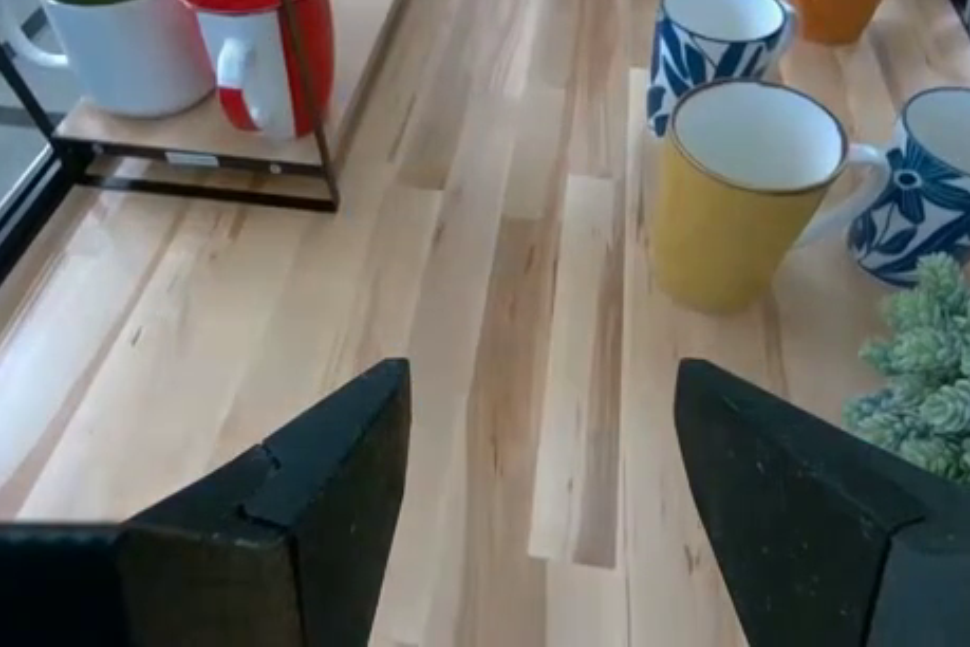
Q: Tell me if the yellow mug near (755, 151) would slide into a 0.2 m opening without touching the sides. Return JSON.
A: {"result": true}
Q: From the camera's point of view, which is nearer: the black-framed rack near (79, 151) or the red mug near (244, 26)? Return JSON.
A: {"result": "red mug"}
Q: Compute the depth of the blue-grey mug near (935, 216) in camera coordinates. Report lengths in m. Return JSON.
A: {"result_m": 0.391}
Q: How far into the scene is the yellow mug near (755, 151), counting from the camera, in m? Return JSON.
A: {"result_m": 0.404}
